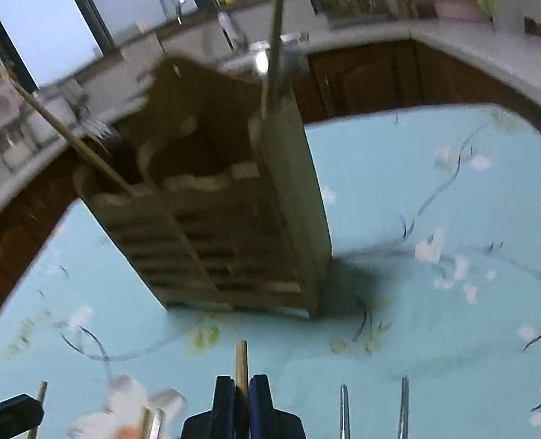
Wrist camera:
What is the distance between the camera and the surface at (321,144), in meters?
0.449 meters.
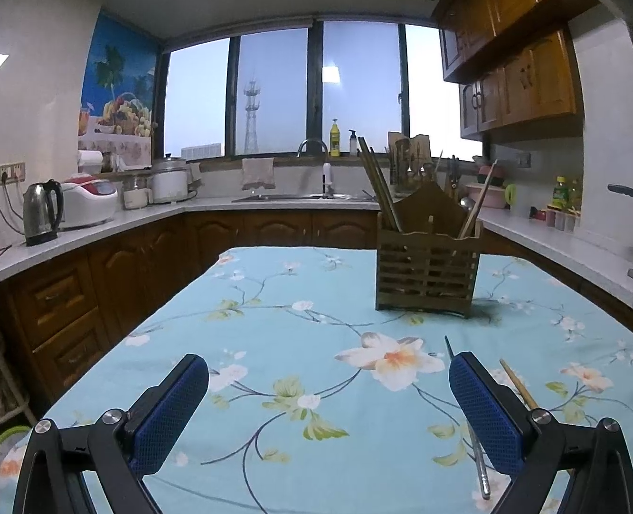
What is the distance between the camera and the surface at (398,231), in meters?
0.380 meters.
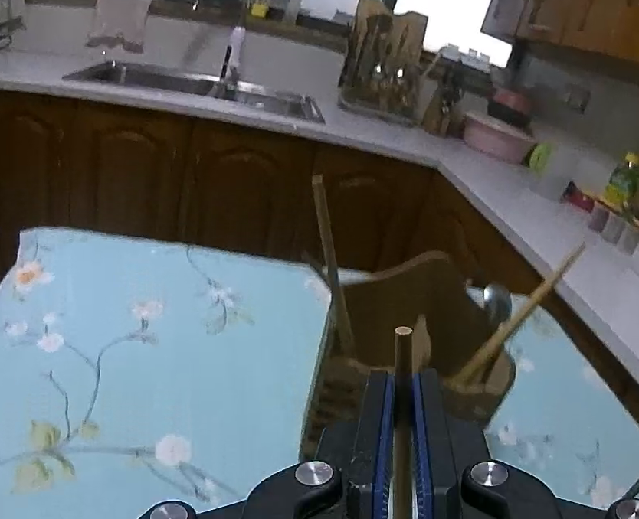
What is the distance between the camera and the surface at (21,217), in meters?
1.260 meters.
